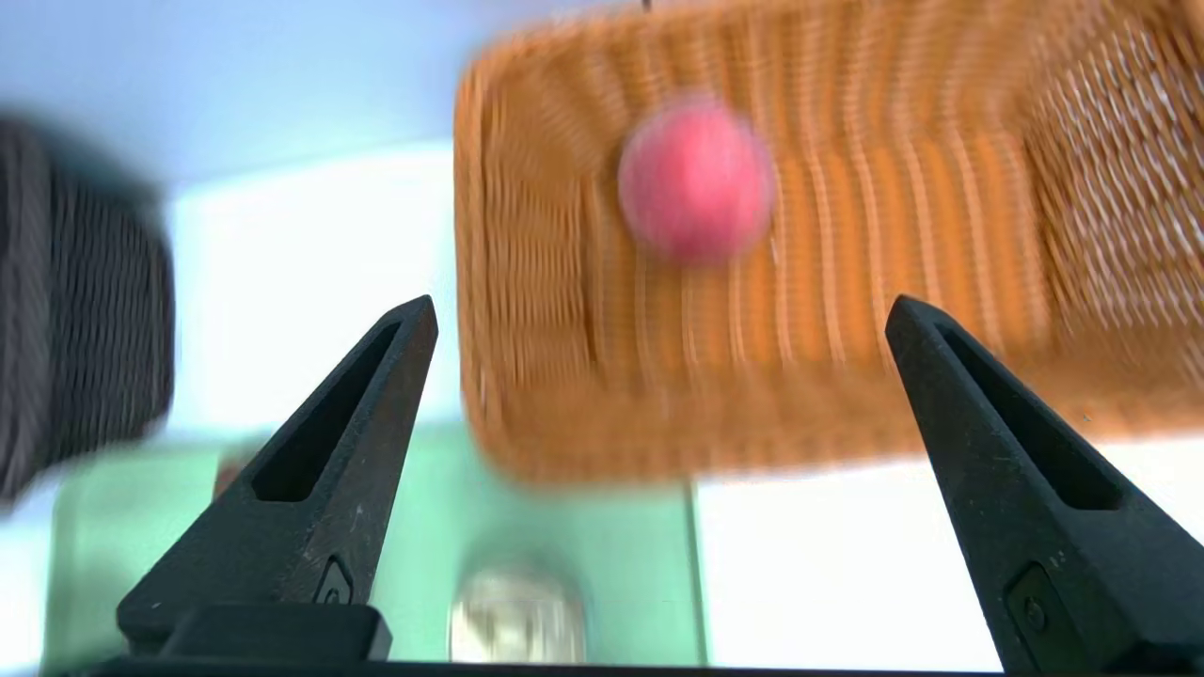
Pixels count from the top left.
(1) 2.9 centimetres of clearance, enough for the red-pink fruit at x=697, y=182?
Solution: No.
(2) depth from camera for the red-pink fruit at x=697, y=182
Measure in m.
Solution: 0.25
